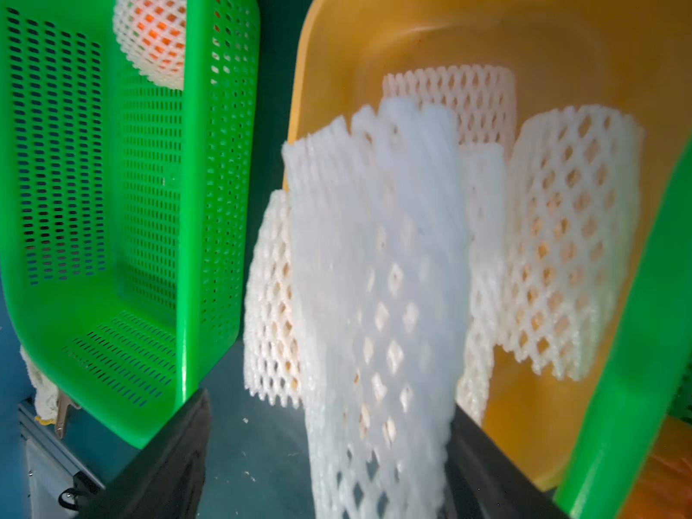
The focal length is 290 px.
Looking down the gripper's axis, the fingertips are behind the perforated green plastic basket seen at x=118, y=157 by 27 centimeters.
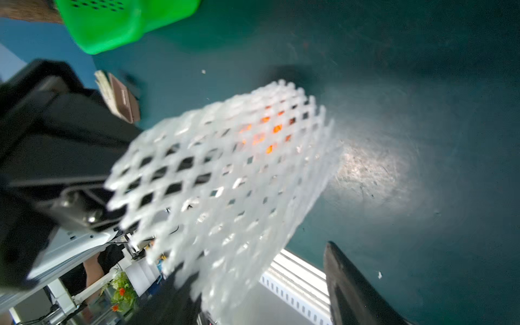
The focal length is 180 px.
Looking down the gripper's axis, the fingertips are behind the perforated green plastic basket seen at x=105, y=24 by 31 centimeters.
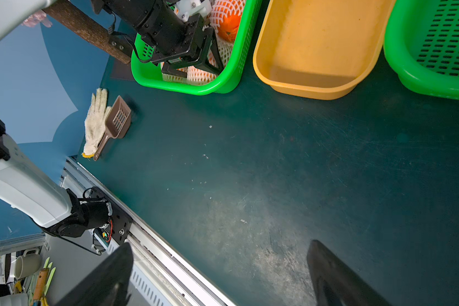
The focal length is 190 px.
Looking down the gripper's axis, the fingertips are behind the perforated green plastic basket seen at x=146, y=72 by 38 centimeters.
